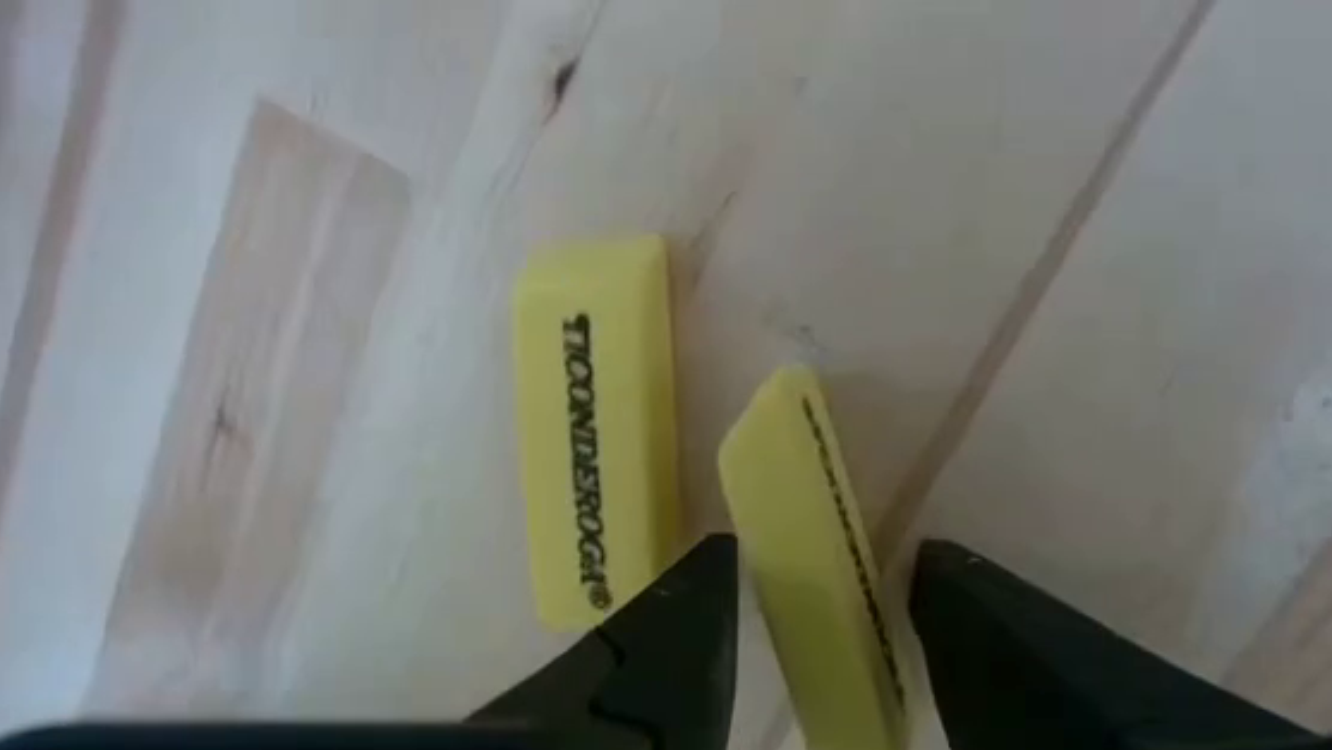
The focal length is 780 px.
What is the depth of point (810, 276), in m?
0.102
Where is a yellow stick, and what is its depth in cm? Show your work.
Location: (815, 564)
Edges: (764, 618), (872, 585)
Size in pixels = √((872 - 764)² + (618 - 585)²) = 113 px
Actual size ≈ 1.4 cm
Depth = focal length · actual size / size in pixels = 780 · 1.4 / 113 = 9.7 cm
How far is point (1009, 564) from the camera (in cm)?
9.9
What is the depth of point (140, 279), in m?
0.140
